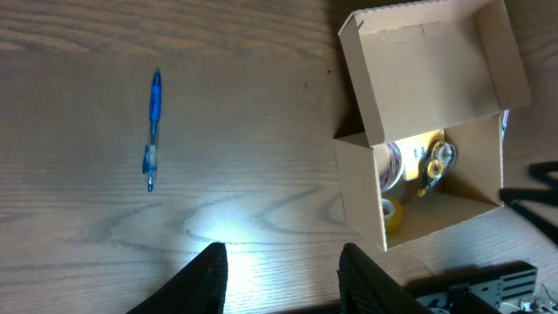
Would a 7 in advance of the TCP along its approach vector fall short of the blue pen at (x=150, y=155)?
yes

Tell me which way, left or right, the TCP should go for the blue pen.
Left, judging by the image.

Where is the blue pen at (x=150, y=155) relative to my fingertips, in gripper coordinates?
The gripper should go 6.2 in left, 3.0 in down and 9.4 in forward.

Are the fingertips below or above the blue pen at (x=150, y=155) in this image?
The fingertips appear below the blue pen at (x=150, y=155) in the image.

